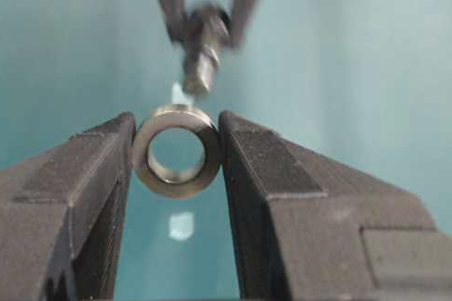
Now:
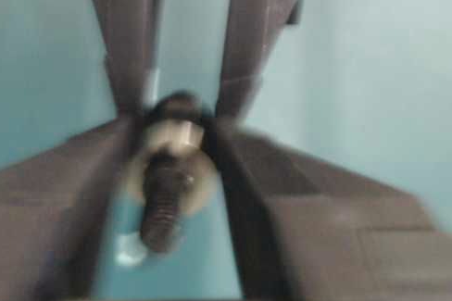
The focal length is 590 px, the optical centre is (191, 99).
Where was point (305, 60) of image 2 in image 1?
[317, 68]
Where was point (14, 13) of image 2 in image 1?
[67, 42]
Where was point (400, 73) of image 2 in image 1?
[403, 75]
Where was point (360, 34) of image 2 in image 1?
[366, 44]
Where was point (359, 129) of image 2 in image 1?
[369, 123]
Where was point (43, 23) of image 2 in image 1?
[92, 49]
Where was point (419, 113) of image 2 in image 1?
[422, 107]
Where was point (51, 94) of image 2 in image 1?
[101, 105]
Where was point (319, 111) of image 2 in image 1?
[332, 109]
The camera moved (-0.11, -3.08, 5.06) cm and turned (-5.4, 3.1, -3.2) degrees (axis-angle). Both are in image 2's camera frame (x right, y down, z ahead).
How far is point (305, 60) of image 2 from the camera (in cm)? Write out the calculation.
In image 1: (317, 68)
Lens distortion: small
Corrected for the turn = (317, 68) rotated by (5.4, -3.1, 3.2) degrees = (288, 19)
Parallax in y = 19 - 60 = -41 px
Pixels from centre = 19 - 99 = -80 px
Depth = (focal length × move down - pixels from centre × move ahead) / parallax = (590 × (-3.08) - (-80) × 5.06) / (-41) = (-1817.2 - (-404.8)) / (-41) = -1412.4 / (-41) = 34.4 cm
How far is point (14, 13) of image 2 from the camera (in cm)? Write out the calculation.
In image 1: (67, 42)
Lens distortion: small
Corrected for the turn = (67, 42) rotated by (5.4, -3.1, 3.2) degrees = (36, -24)
Parallax in y = -24 - 13 = -37 px
Pixels from centre = -24 - 99 = -123 px
Depth = (focal length × move down - pixels from centre × move ahead) / parallax = (590 × (-3.08) - (-123) × 5.06) / (-37) = (-1817.2 - (-622.38)) / (-37) = -1194.82 / (-37) = 32.3 cm
